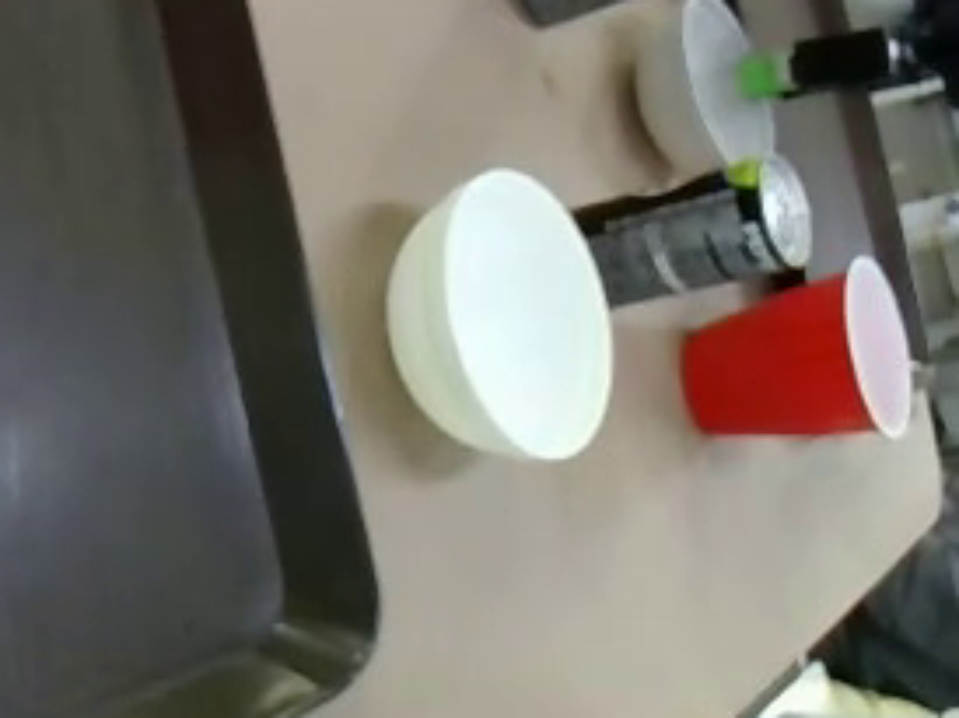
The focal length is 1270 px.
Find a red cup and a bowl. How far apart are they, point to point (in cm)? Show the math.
Red cup: pixel (817, 362), depth ≈ 59.7 cm
Bowl: pixel (498, 309), depth ≈ 46.8 cm
Offset in the image plane ≈ 17.3 cm
Depth offset = 59.7 − 46.8 = 12.9 cm
Distance = √(offset in the image plane² + depth offset²) = √(17.3² + 12.9²) = 21.6 cm
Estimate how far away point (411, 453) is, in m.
0.489
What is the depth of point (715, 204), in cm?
53.2
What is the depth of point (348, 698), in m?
0.446
